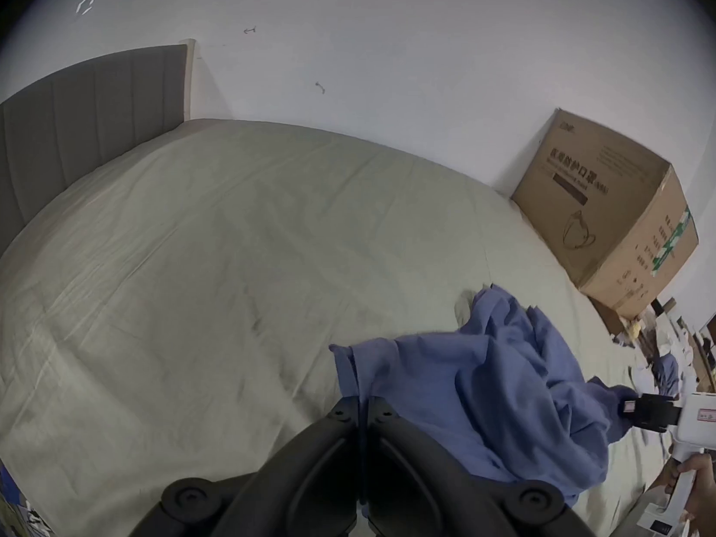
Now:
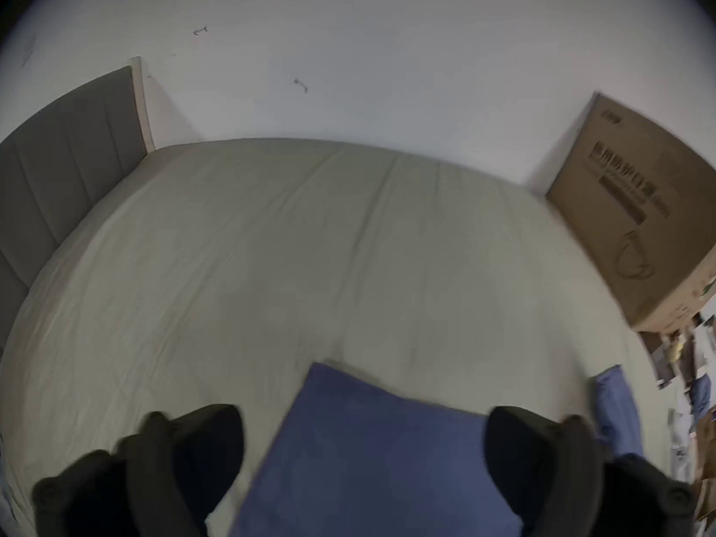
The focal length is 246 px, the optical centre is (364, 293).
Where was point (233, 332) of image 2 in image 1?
[266, 197]
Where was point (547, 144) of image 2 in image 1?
[511, 152]
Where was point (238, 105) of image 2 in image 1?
[269, 95]
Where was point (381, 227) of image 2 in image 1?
[368, 175]
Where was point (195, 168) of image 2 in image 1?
[234, 130]
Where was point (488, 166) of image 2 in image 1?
[461, 167]
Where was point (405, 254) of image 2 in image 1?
[382, 188]
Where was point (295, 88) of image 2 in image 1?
[316, 90]
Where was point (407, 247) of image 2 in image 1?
[384, 186]
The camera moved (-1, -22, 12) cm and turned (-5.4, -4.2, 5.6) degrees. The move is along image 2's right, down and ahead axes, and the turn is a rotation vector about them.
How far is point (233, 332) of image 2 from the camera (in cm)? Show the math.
In image 1: (266, 197)
Lens distortion: too large to triangulate
Depth ~ 24.0 cm
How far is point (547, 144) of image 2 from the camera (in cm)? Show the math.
In image 1: (511, 152)
Lens distortion: too large to triangulate
Depth ~ 59.1 cm
